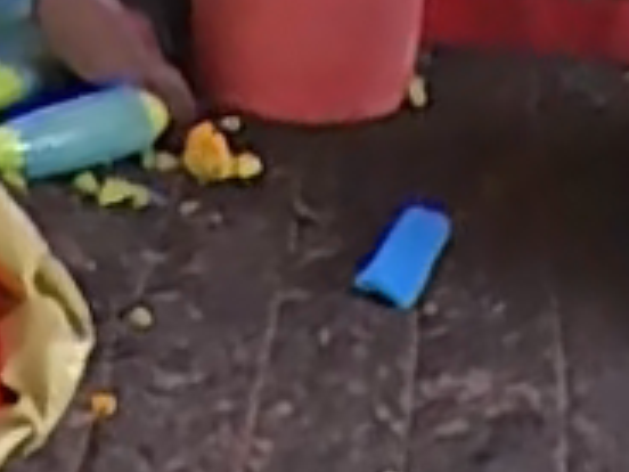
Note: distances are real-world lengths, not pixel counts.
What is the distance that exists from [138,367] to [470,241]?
0.413 m

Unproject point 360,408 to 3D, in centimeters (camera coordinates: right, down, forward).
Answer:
(3.9, 14.7, 166.7)

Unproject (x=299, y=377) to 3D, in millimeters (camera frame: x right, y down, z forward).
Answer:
(-14, 123, 1696)

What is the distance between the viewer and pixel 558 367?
1747 mm

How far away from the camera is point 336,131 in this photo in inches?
86.12

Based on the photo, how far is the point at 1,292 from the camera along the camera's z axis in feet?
5.423

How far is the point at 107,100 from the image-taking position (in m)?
2.029

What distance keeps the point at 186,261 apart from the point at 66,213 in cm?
13.4

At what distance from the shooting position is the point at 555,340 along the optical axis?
1.789 metres

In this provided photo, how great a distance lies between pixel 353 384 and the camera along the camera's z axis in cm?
169.0

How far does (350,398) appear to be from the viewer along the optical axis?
1.674 meters

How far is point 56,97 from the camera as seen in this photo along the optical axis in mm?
2026

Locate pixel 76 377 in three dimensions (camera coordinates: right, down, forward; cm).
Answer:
(-19.7, 11.8, 160.7)

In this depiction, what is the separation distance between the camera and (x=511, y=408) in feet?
5.557
